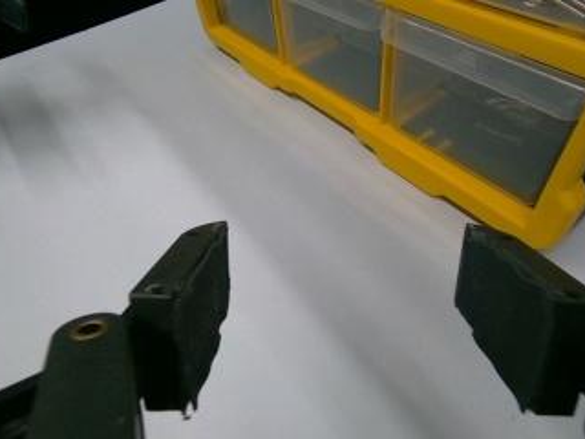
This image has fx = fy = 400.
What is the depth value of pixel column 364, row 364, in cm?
~20.2 centimeters.
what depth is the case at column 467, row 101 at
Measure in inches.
~8.6 inches.
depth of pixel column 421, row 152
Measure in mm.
~262 millimeters.
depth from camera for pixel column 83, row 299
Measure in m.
~0.253 meters.
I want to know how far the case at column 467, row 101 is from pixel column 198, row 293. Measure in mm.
~200 millimeters.
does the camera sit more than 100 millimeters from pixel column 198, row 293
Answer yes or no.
No.
